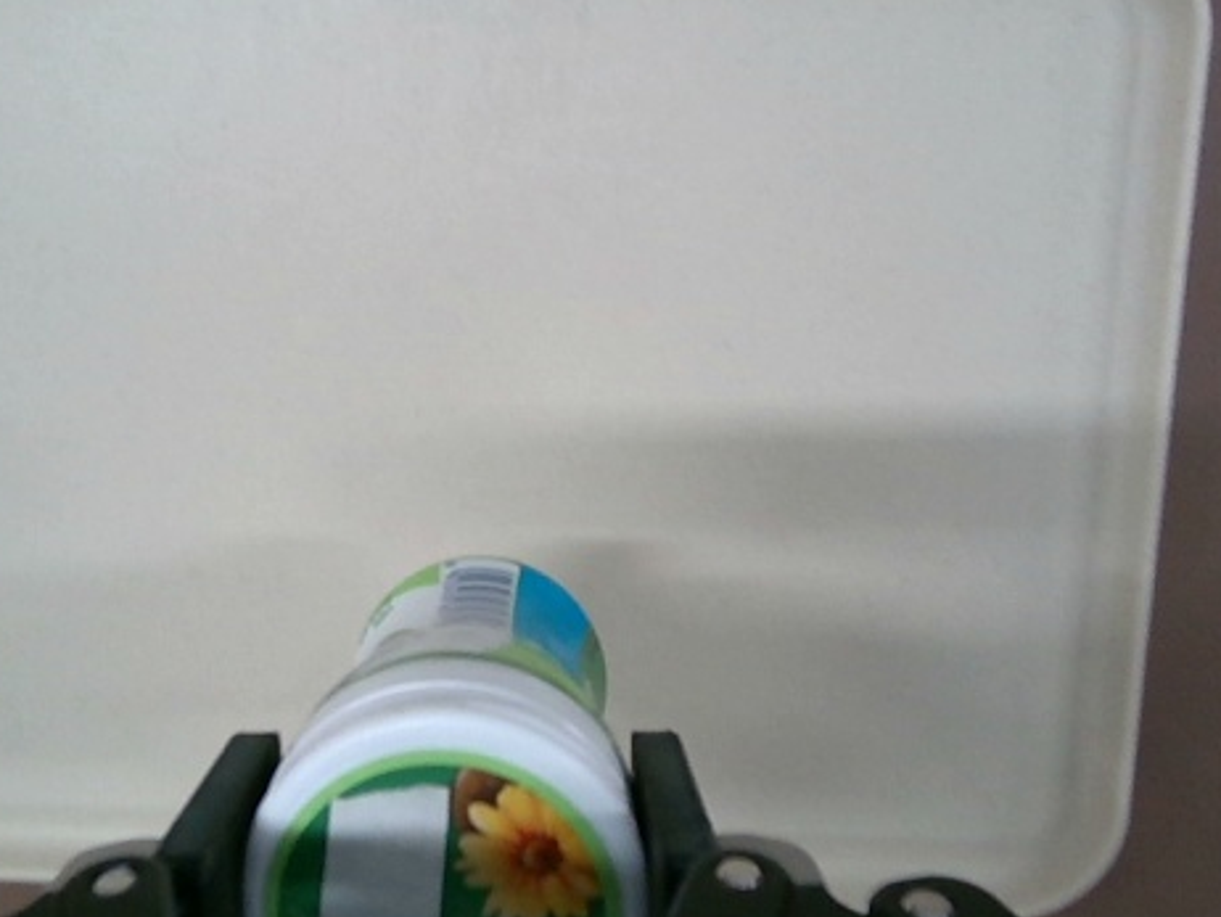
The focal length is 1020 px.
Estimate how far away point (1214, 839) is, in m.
0.288
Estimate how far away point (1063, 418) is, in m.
0.268
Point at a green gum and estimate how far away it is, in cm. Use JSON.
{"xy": [445, 841], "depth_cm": 13.0}
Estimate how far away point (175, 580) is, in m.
0.295
